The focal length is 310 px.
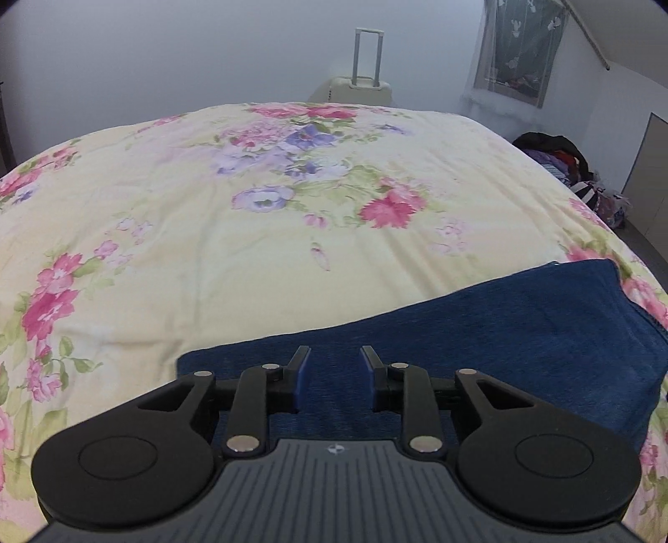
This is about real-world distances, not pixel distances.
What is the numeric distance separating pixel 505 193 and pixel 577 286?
244 millimetres

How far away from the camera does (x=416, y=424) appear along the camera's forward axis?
6.7 cm

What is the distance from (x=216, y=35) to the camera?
1.26m

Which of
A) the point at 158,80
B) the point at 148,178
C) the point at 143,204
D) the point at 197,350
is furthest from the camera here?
the point at 158,80

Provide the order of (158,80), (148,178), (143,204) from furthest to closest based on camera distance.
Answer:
(158,80) > (148,178) > (143,204)

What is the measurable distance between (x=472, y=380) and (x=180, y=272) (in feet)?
0.94

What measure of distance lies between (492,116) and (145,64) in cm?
246.8

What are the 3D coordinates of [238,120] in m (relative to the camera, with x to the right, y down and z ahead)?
(-0.221, -0.363, 0.630)

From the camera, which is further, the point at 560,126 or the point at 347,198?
the point at 560,126

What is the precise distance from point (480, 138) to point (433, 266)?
22.78 inches

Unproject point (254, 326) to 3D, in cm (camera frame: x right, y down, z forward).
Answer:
(-6.7, 4.1, 25.3)

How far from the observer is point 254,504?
43mm

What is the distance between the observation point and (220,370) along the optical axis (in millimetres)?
218

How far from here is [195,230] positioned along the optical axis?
337 millimetres

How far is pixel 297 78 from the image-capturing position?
156.8cm

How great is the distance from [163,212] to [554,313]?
0.48 metres

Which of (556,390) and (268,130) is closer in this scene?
(556,390)

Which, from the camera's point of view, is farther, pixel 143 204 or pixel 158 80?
pixel 158 80

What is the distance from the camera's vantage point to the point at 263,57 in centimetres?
143.0

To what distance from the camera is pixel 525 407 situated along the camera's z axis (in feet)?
0.21

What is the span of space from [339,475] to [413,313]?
0.730 feet

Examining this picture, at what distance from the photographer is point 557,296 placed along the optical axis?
0.27m

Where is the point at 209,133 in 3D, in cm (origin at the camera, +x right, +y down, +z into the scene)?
(-26.2, -30.3, 56.7)
